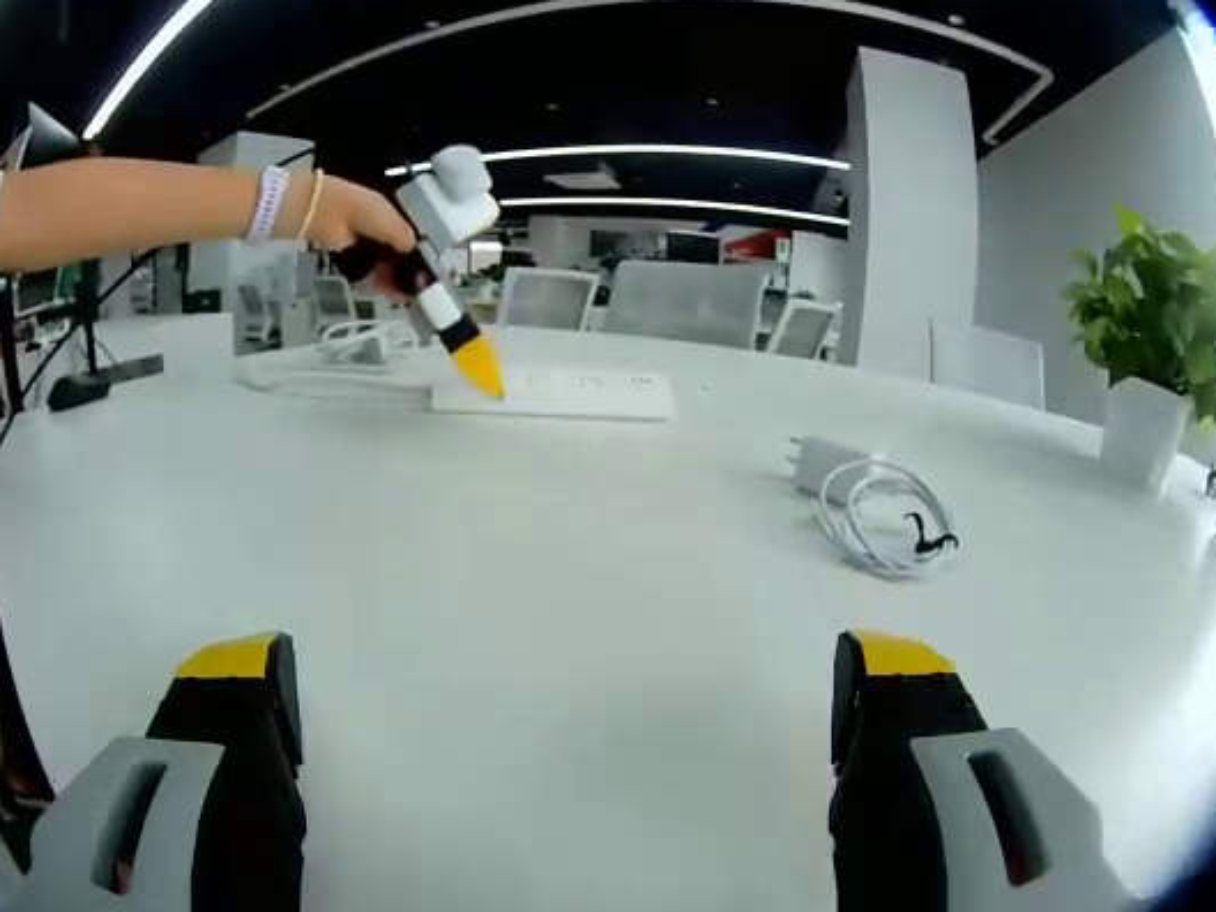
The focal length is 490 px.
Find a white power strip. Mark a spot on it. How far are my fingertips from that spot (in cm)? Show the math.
Where the fingertips would meet: at (607, 629), depth ≈ 12.8 cm
White power strip: at (540, 392), depth ≈ 39.3 cm
Ahead = object depth − fingertip depth = 39.3 − 12.8 = 26.5 cm
Right of the fingertips ≈ -3.3 cm
Down from the fingertips ≈ -8.6 cm
Total distance = √(ahead² + right² + down²) = √(26.5² + (-3.3)² + (-8.6)²) = 28.1 cm
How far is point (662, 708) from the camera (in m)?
0.118
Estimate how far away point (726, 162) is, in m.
4.236
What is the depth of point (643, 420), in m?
0.402
